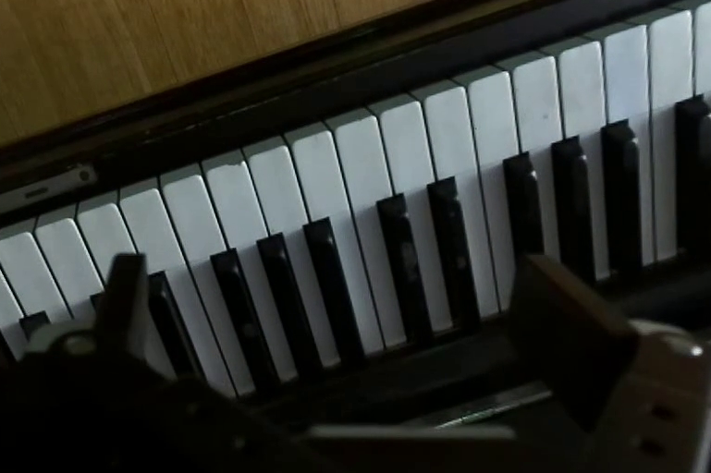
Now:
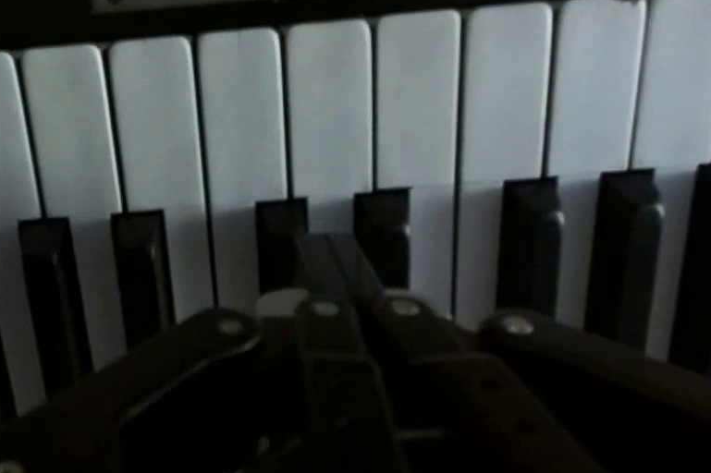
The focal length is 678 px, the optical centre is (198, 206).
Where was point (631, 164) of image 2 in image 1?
[271, 234]
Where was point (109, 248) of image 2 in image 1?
[23, 336]
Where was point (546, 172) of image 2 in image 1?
[229, 246]
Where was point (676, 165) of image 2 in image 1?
[292, 227]
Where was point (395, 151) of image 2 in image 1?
[149, 254]
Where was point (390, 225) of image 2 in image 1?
[156, 292]
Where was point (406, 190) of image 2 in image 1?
[162, 272]
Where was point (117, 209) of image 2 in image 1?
[21, 316]
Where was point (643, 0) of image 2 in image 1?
[243, 160]
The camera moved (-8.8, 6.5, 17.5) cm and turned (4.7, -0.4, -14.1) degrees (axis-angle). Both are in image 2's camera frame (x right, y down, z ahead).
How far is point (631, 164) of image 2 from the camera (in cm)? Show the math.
In image 1: (271, 234)
Lens distortion: small
With the camera's turn undone = (271, 234) rotated by (-4.7, 0.4, 14.1) degrees = (260, 307)
Parallax in x = 260 - 631 = -371 px
Pixels from centre = 260 - 198 = 62 px
Depth = (focal length * move right - pixels from centre * move ahead) / parallax = (678 * (-8.8) - 62 * 17.5) / (-371) = (-5966.4 - 1085) / (-371) = -7051.4 / (-371) = 19.0 cm
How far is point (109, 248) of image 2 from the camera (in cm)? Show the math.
In image 1: (23, 336)
Lens distortion: small
With the camera's turn undone = (23, 336) rotated by (-4.7, 0.4, 14.1) degrees = (-8, 347)
Parallax in x = -8 - 109 = -117 px
Pixels from centre = -8 - 198 = -206 px
Depth = (focal length * move right - pixels from centre * move ahead) / parallax = (678 * (-8.8) - (-206) * 17.5) / (-117) = (-5966.4 - (-3605)) / (-117) = -2361.4 / (-117) = 20.2 cm
